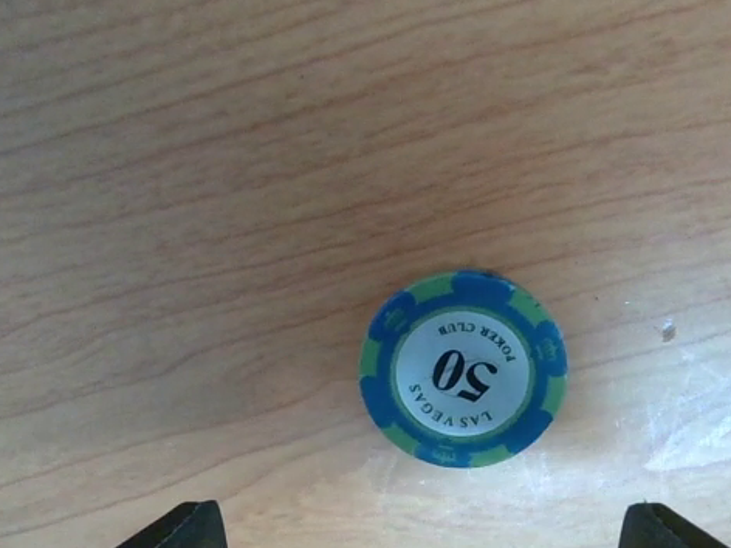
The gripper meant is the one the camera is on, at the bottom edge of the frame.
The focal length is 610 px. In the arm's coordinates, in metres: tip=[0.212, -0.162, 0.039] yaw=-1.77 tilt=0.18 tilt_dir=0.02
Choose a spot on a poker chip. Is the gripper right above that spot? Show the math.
Poker chip: pixel (463, 366)
Going straight down, the gripper lands at: (428, 460)
Gap right in the image ~ 0.007 m
Gap up in the image ~ 0.020 m
Image right, in the arm's axes = (cos(yaw), sin(yaw)) = (cos(-1.77), sin(-1.77)) = (-0.198, -0.980)
Image up, in the arm's axes = (-sin(yaw), cos(yaw)) = (0.980, -0.198)
Move = gap right * image right + gap up * image up = 0.007 * (-0.198, -0.980) + 0.020 * (0.980, -0.198) = (0.018, -0.011) m
Goal = tip + move = (0.212, -0.162) + (0.018, -0.011) = (0.230, -0.173) m
Distance to move = sqrt(0.018**2 + (-0.011)**2) = 0.021 m
Lined up (within 0.02 m)? 0.021 >= 0.02, so no
